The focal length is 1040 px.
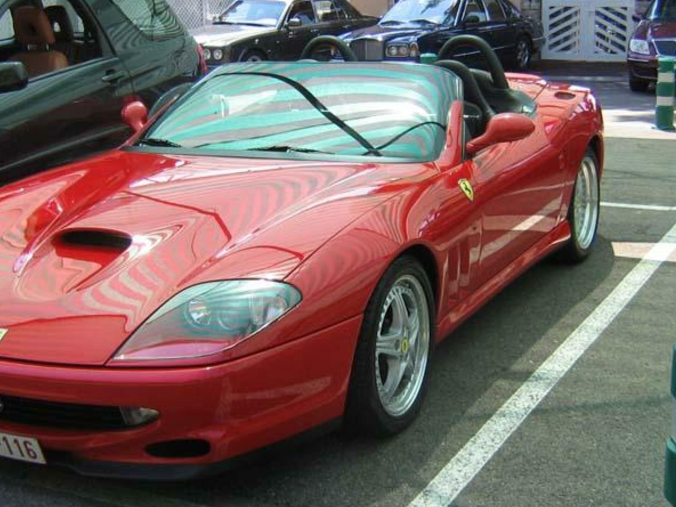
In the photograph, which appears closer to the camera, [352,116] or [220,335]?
[220,335]

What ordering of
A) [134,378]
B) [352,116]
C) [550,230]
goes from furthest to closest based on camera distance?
[550,230] → [352,116] → [134,378]

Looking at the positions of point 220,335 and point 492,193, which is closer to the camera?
point 220,335

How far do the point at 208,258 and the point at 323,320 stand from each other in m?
0.45

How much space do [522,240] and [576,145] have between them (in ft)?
3.44

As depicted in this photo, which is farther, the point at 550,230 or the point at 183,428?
the point at 550,230

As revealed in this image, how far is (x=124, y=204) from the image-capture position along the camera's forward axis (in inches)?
158

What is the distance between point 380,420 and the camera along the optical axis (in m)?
3.73

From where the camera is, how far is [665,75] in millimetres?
11595

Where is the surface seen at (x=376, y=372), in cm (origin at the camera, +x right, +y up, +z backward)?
(14, -42, -367)

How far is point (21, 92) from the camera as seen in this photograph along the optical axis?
20.4 feet

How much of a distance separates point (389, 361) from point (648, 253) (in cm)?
317

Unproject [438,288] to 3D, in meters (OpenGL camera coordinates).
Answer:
(0.40, -0.14, -4.16)

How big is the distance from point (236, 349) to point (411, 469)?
88 centimetres

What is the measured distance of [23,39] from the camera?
694 centimetres

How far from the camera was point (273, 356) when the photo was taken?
322 centimetres

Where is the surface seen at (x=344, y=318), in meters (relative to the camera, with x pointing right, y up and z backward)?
(0.02, -0.22, -3.47)

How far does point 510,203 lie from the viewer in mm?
4923

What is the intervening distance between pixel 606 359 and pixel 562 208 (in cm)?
133

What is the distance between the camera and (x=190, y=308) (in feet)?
10.7

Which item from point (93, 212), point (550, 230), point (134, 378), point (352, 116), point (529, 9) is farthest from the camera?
point (529, 9)

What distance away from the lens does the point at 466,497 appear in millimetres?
3439

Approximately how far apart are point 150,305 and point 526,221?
8.10 ft
